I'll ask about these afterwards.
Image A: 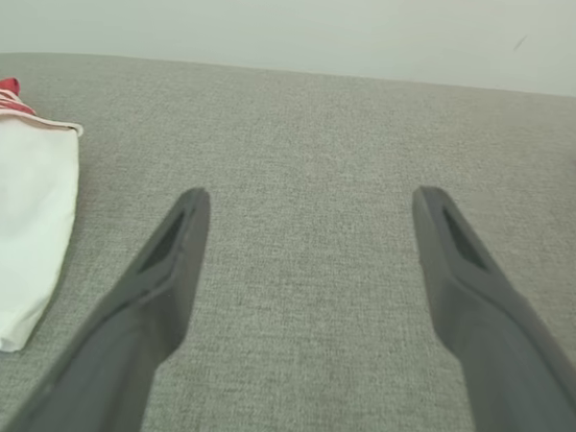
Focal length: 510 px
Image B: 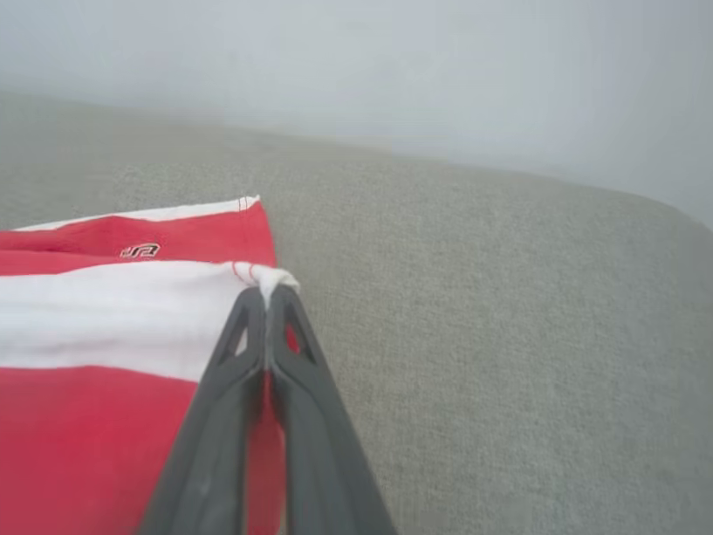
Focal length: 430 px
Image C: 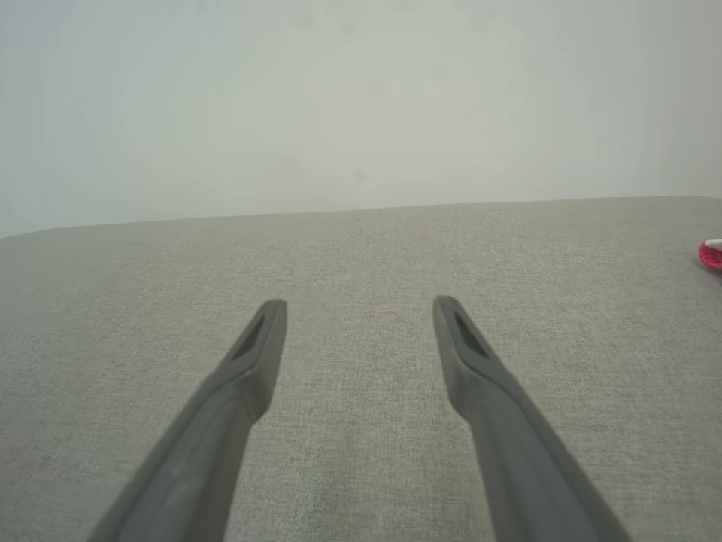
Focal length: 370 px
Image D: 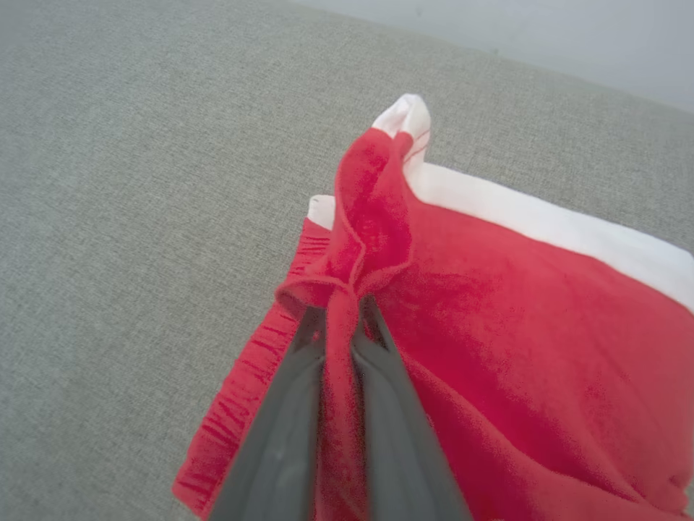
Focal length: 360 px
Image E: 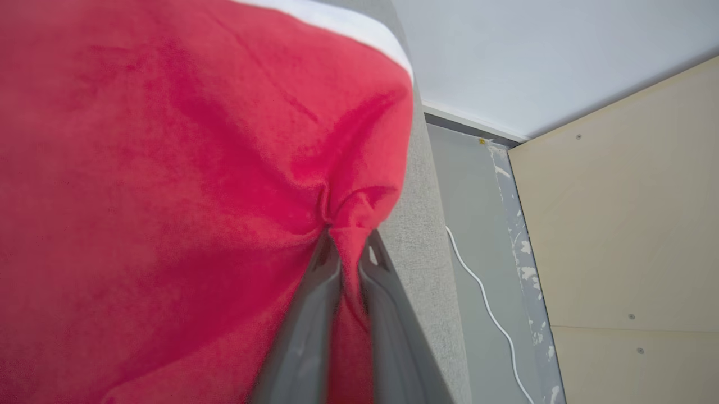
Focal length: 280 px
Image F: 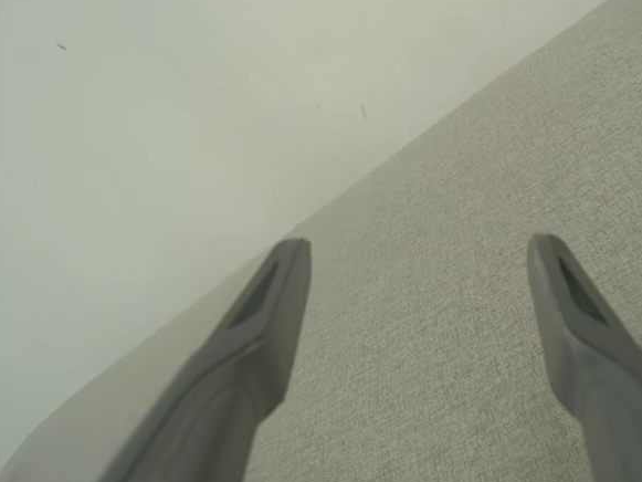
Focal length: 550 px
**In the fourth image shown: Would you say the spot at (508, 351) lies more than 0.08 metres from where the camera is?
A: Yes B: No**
A: Yes

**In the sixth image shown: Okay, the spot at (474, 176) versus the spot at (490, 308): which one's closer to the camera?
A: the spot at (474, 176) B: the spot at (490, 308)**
B: the spot at (490, 308)

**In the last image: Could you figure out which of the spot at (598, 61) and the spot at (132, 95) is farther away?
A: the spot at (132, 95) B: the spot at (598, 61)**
A: the spot at (132, 95)

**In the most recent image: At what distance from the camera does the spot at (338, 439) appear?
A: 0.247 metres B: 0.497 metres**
A: 0.247 metres

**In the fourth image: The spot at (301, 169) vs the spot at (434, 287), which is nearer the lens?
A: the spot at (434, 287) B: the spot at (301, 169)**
A: the spot at (434, 287)

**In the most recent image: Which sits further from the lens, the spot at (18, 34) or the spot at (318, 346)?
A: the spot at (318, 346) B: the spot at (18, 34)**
B: the spot at (18, 34)

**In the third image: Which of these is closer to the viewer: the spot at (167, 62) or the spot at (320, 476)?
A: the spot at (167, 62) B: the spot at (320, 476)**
B: the spot at (320, 476)

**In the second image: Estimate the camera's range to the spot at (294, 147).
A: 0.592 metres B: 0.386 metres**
B: 0.386 metres

